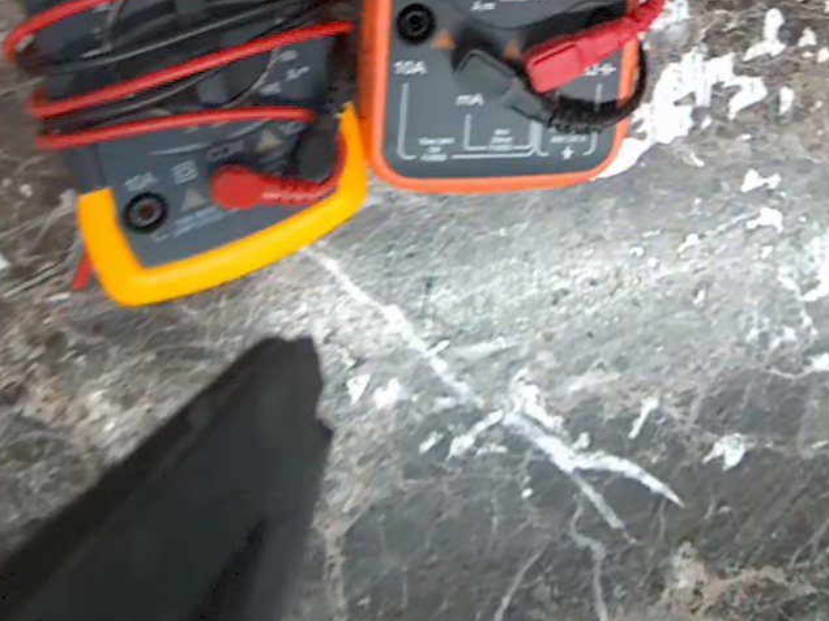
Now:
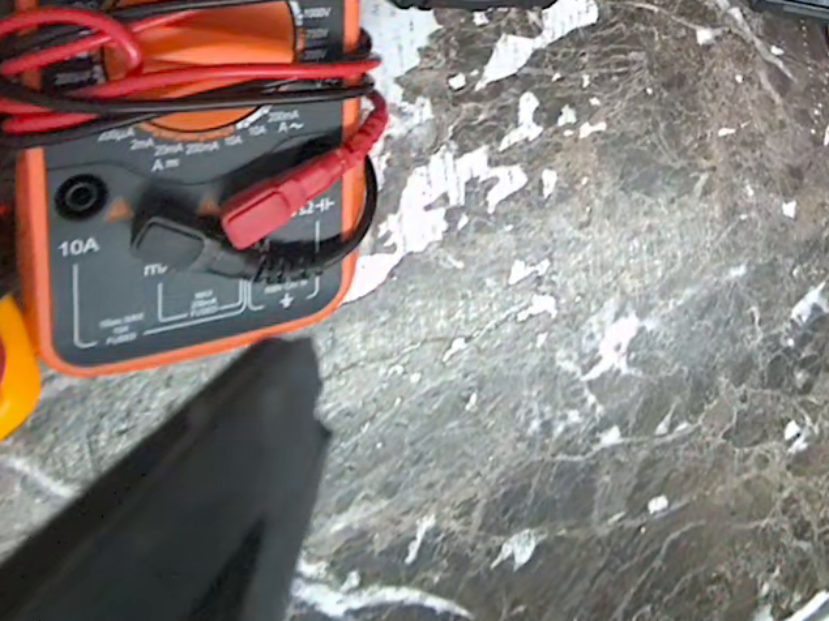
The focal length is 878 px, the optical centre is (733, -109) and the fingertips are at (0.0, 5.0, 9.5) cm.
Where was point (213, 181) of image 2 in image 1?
[518, 29]
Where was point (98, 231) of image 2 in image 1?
[426, 56]
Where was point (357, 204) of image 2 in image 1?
[631, 75]
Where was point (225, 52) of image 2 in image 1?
out of view
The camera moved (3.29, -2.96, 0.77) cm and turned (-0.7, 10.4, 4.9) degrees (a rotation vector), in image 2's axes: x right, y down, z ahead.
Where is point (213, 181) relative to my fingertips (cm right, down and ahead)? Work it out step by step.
In image 1: (518, 29)
Lens distortion: small
Corrected for the turn = (518, 29) rotated by (0.7, -10.4, -4.9) degrees = (353, 52)
Parallax in x = 353 − 213 = 140 px
Pixels from centre = 353 − 733 = -380 px
Depth = (focal length × move right − pixels from centre × move ahead) / parallax = (878 × 3.29 − (-380) × 0.77) / 140 = (2888.62 − (-292.6)) / 140 = 3181.22 / 140 = 22.7 cm
Right of the camera ≈ -13.4 cm
Down from the camera ≈ 7.0 cm
Offset = (right, down, depth) − fingertips = (-13.4, 7.0, 22.7) − (0.0, 5.0, 9.5) = (-13.4, 2.0, 13.2) cm
Between the fingers? no
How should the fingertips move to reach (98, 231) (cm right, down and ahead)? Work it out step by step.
In image 1: (426, 56)
Lens distortion: small
Corrected for the turn = (426, 56) rotated by (0.7, -10.4, -4.9) degrees = (251, 93)
Parallax in x = 251 − 98 = 153 px
Pixels from centre = 251 − 733 = -482 px
Depth = (focal length × move right − pixels from centre × move ahead) / parallax = (878 × 3.29 − (-482) × 0.77) / 153 = (2888.62 − (-371.14)) / 153 = 3259.76 / 153 = 21.3 cm
Right of the camera ≈ -15.4 cm
Down from the camera ≈ 7.7 cm
Offset = (right, down, depth) − fingertips = (-15.4, 7.7, 21.3) − (0.0, 5.0, 9.5) = (-15.4, 2.7, 11.8) cm
Between the fingers? no
